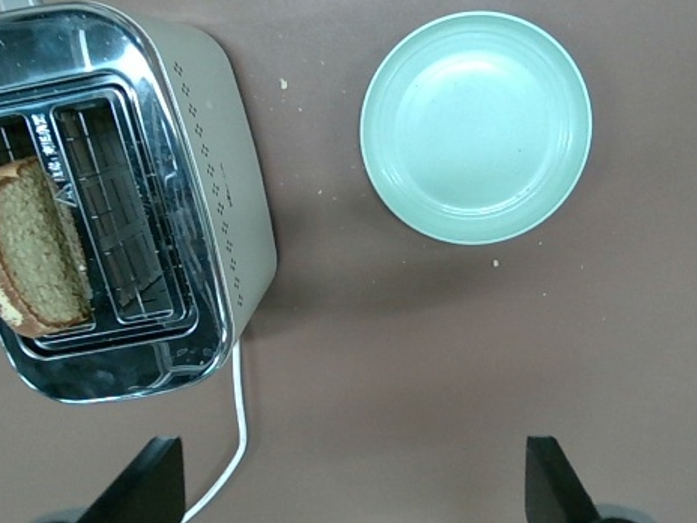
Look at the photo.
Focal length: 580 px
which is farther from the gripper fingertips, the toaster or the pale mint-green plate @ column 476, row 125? pale mint-green plate
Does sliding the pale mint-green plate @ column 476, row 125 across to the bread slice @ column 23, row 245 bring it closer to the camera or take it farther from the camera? closer
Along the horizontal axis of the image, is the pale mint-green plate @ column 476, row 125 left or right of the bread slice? right
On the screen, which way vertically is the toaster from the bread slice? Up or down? up
